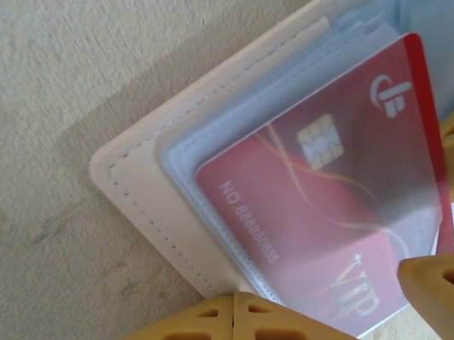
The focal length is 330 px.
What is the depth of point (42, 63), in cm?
6.0
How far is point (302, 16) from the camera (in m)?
0.076
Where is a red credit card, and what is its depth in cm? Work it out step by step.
Position in the image: (331, 193)
Edges: (257, 265), (441, 146)
Span in the image = √((441 - 257)² + (265 - 146)²) = 219 px
True span ≈ 5.3 cm
Depth = focal length × true span / span in the image = 330 × 5.3 / 219 = 8.0 cm
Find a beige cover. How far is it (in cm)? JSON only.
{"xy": [126, 170], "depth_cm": 6.9}
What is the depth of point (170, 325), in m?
0.074
